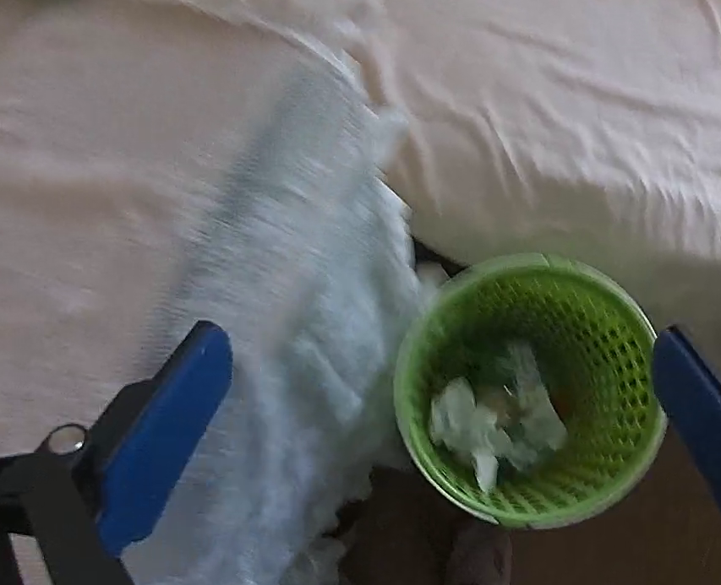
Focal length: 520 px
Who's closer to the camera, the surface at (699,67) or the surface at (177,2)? the surface at (177,2)
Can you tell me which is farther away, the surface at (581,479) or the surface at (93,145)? the surface at (581,479)
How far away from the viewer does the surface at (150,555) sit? 24.2 centimeters
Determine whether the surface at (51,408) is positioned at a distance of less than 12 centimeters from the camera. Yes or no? no
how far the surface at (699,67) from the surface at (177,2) 69.5 centimeters
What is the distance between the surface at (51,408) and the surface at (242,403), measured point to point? 9.8 centimeters
